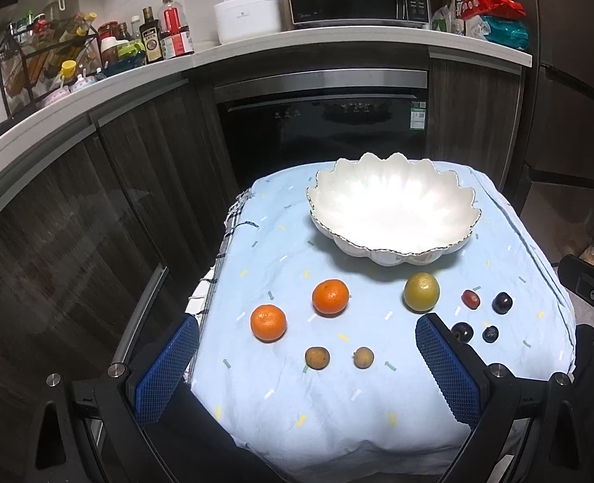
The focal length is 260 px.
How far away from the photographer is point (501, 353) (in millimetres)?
228

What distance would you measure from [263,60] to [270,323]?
0.608 meters

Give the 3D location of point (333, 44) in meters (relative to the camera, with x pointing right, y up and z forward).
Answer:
(0.083, 0.476, 0.505)

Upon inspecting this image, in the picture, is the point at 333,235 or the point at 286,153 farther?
the point at 286,153

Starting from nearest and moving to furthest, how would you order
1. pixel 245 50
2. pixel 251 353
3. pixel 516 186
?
pixel 251 353 < pixel 245 50 < pixel 516 186

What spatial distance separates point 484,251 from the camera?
1.144ft

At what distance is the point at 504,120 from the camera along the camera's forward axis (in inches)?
21.32

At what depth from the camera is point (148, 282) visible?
47.2 cm

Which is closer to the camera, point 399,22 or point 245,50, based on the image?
point 245,50

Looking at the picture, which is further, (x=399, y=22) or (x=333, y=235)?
(x=399, y=22)

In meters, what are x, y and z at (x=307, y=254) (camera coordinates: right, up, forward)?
(0.016, -0.021, 0.407)

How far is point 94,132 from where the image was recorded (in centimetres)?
30.8

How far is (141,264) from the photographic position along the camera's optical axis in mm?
454

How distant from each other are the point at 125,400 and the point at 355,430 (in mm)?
239

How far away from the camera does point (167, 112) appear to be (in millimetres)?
501

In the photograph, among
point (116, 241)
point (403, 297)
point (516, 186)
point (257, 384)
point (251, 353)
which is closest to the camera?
point (257, 384)

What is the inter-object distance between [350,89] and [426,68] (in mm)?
212

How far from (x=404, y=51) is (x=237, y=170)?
1.953 ft

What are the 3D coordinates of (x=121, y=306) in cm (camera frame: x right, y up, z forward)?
(-31.6, -11.6, 38.9)

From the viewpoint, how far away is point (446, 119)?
0.590 meters

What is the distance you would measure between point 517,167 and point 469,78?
1.091 ft

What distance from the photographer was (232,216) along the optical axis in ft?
1.675

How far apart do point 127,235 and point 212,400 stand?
1.074 feet
